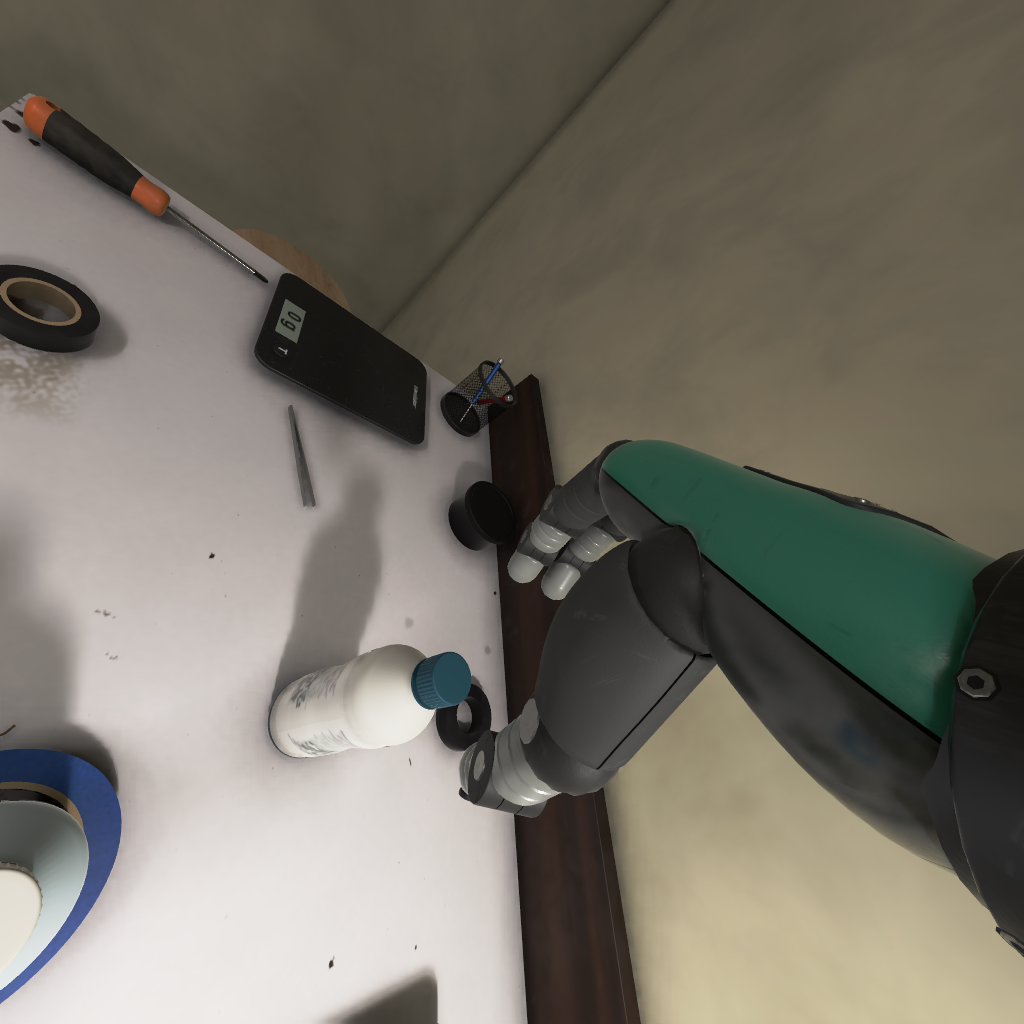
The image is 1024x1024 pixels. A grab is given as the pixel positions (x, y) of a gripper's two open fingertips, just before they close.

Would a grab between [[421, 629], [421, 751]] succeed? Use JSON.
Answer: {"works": true}

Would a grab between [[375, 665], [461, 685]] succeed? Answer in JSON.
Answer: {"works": true}

